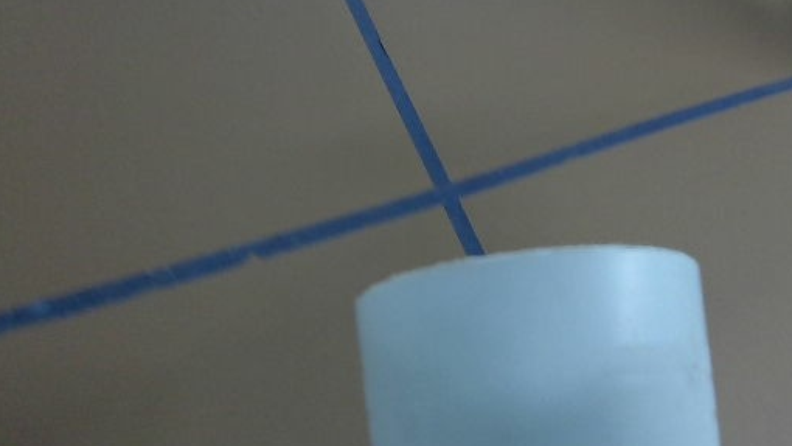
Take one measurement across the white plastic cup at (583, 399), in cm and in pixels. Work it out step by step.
True size: about 6.0 cm
Endpoints: (370, 419), (711, 388)
Size in the image = sqrt((711 - 370)^2 + (419 - 388)^2) = 342 px
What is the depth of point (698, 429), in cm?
11.8
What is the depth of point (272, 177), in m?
0.342
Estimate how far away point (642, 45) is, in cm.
48.9
